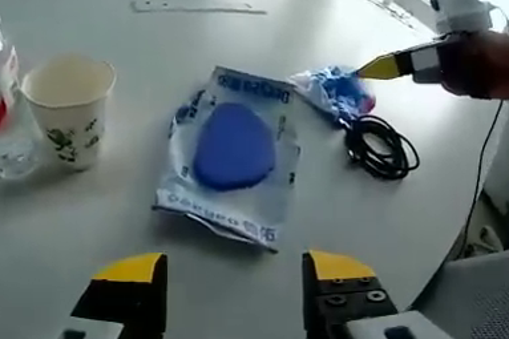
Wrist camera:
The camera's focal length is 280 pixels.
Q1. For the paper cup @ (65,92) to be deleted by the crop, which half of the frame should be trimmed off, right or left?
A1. Left.

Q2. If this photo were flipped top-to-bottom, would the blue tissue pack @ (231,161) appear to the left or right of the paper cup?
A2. Right.

